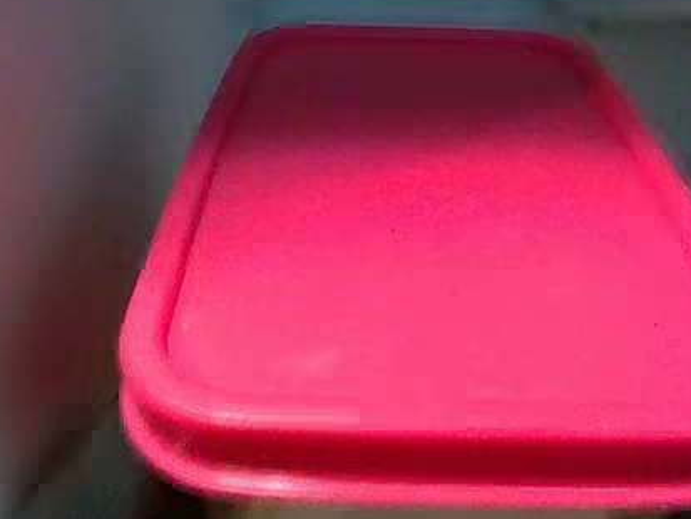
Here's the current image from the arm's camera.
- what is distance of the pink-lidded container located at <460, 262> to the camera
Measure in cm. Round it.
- 7 cm
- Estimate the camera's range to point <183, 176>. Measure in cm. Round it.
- 8 cm
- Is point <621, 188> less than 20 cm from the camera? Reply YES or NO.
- YES
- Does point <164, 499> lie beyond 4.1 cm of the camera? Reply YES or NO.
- YES
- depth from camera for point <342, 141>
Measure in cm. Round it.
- 9 cm
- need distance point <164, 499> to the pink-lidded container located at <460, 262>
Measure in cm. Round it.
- 4 cm
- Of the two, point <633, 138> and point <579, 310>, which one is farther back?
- point <633, 138>
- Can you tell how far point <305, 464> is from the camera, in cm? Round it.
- 6 cm
